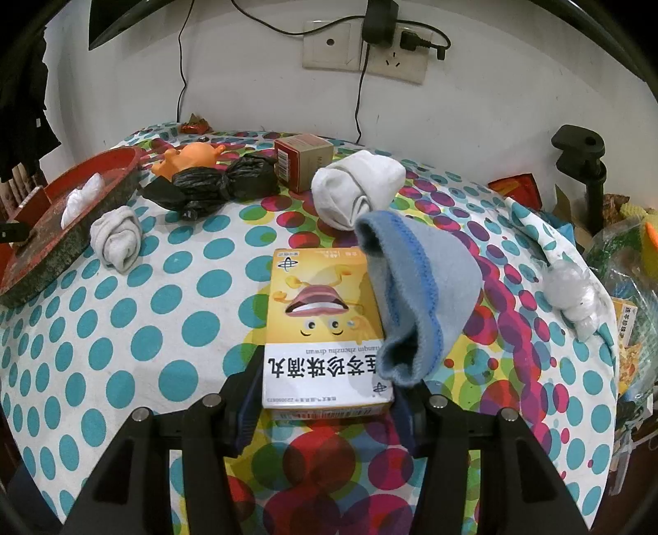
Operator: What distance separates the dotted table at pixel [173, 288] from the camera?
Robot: 15.1cm.
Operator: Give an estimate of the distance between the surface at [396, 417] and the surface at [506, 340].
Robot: 11.1cm.
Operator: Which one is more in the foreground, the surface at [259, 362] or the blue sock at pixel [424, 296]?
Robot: The blue sock at pixel [424, 296].
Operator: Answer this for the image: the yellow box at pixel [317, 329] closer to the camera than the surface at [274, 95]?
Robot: Yes.
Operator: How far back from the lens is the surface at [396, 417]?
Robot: 8.4cm.
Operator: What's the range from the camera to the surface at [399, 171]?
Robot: 18.2cm.
